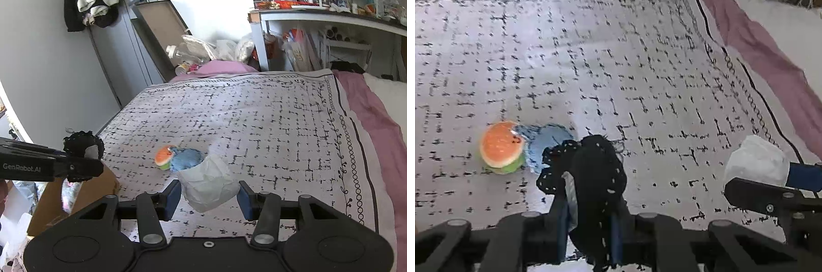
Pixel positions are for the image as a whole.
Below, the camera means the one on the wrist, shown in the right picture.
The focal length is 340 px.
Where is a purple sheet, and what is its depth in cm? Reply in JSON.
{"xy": [776, 69], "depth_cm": 55.3}
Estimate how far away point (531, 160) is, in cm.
34.4
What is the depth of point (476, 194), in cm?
33.8
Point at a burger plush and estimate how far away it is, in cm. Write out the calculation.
Position in the image: (501, 147)
Opposite edges: (481, 158), (517, 135)
Size in pixels = √((517 − 481)² + (158 − 135)²) = 43 px
Actual size ≈ 4.6 cm
Distance = focal length × actual size ÷ size in pixels = 340 × 4.6 ÷ 43 = 36.4 cm
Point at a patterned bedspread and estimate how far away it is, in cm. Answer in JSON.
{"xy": [511, 61], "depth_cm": 48.6}
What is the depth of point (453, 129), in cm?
38.7
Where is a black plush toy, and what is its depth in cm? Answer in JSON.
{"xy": [594, 174], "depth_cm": 13.0}
